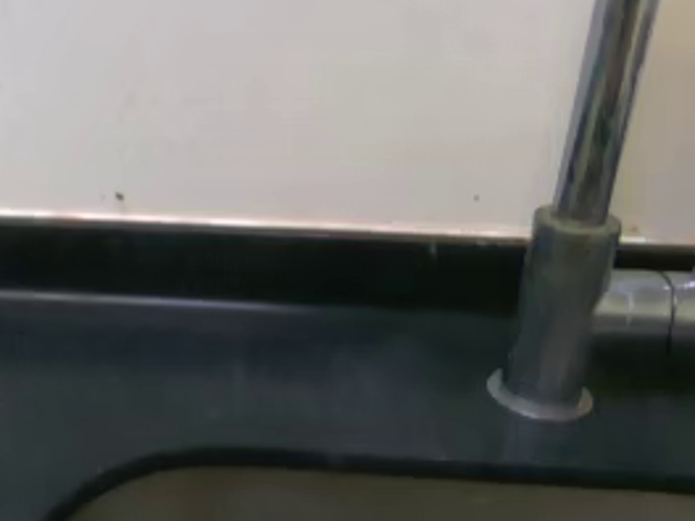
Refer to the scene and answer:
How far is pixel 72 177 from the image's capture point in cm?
48.5

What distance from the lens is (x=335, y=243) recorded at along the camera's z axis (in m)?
0.497

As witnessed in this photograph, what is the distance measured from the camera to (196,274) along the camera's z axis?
1.636ft

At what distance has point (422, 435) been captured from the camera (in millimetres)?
404

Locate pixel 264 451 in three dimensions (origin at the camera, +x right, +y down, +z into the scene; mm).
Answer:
(-38, 86, 383)

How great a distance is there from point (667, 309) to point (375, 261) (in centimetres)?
15.4

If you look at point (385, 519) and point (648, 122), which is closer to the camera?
point (385, 519)

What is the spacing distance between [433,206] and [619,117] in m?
0.140

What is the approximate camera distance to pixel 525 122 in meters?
0.493

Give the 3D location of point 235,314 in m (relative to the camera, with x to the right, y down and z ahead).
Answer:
(-0.066, 0.031, 0.496)

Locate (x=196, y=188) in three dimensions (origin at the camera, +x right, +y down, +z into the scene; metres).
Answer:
(-0.088, -0.042, 0.493)

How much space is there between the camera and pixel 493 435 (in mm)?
410

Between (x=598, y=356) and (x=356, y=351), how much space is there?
5.00 inches

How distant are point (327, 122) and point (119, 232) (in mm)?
133

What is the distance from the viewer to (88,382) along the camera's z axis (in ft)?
1.368

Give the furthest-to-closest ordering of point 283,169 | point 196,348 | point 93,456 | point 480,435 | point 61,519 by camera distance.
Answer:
point 283,169, point 196,348, point 480,435, point 93,456, point 61,519

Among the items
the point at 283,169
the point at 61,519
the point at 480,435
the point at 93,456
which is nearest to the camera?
the point at 61,519

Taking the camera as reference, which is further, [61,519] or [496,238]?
[496,238]

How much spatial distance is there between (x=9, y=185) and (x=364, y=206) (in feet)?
0.679

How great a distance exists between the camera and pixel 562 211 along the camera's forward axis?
16.14 inches

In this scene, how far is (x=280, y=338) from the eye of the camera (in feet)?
1.558

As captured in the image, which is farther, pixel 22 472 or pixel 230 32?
pixel 230 32

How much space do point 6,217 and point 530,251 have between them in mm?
289
